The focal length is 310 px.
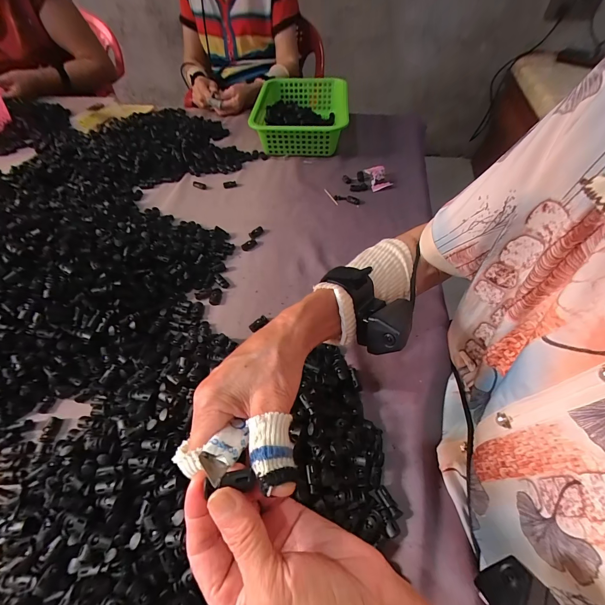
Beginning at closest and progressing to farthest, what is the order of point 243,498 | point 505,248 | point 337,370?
1. point 243,498
2. point 505,248
3. point 337,370

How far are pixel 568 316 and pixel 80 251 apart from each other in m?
0.548

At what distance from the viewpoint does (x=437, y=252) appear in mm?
309

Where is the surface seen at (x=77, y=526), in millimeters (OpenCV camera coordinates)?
(-198, 197, 270)

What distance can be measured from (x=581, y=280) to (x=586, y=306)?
18mm

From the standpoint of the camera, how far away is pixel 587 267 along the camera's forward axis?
181 millimetres

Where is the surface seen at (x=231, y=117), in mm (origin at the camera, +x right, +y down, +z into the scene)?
(-198, -515, 852)

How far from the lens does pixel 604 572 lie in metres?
0.184

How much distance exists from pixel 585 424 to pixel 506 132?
67.93 inches

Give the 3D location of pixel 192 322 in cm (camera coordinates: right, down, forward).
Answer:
(-15.8, 2.8, 43.9)

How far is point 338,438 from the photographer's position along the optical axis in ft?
1.034

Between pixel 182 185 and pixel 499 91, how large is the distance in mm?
1497

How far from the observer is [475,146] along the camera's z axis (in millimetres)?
1546

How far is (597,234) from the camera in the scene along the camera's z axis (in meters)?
0.191

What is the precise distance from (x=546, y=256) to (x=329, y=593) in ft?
0.774

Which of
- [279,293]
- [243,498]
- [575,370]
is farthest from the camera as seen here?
[279,293]

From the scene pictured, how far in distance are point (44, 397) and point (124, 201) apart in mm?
401

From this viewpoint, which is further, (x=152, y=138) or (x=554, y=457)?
(x=152, y=138)

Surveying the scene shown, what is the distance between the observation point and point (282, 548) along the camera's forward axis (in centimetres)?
18.5

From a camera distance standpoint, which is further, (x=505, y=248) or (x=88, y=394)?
(x=88, y=394)

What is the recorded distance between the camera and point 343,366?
1.247ft

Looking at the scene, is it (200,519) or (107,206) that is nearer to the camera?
(200,519)

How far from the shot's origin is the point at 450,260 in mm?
300
